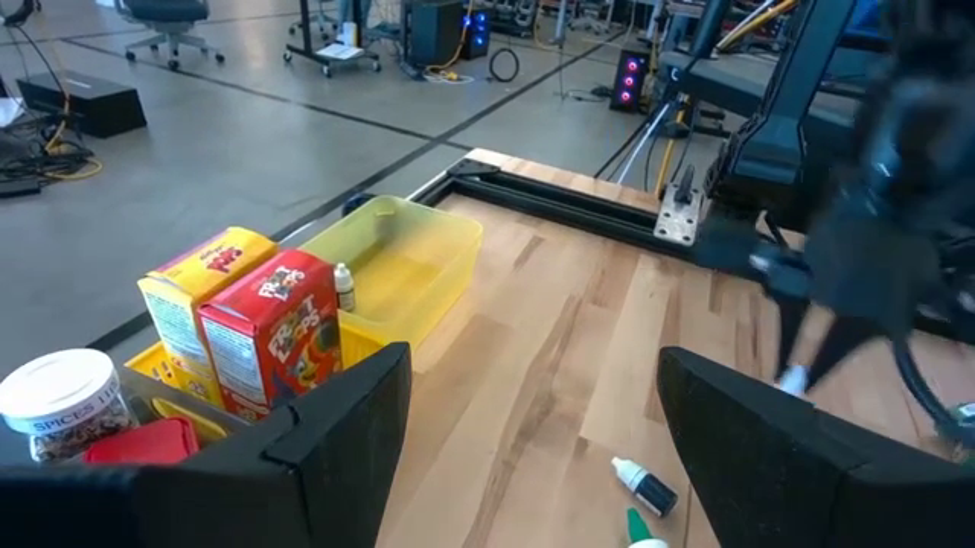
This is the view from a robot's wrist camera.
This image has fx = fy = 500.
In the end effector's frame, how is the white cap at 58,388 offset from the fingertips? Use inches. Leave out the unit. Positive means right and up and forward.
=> [-8.5, -2.8, 4.0]
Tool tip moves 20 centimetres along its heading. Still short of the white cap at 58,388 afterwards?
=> no
